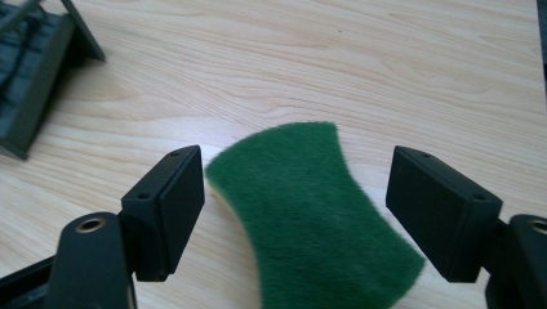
In this picture, how far from the camera is the green sponge located at column 319, row 218? No need to be exact. Tell me briefly.
Answer: About 13 centimeters.
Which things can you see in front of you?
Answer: I can see a green sponge, part of a dark rack-like object, and my own black gripper fingers.
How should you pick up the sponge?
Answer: Close the fingers gently on its narrower middle, since it is likely soft and will squash.
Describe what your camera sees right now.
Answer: My black gripper fingers are on either side of a green scouring sponge with curved-in sides, lying on a light wood-grain surface, with part of a dark rack-like object in the top left corner.
Need the farther of the point at column 410, row 17 and the point at column 363, row 241 from the camera. Tell me briefly.
Answer: The point at column 410, row 17 is the farther one.
Depth estimate for the point at column 369, row 274, please. No need to be exact. Tell me briefly.
Answer: 12 centimeters or so.
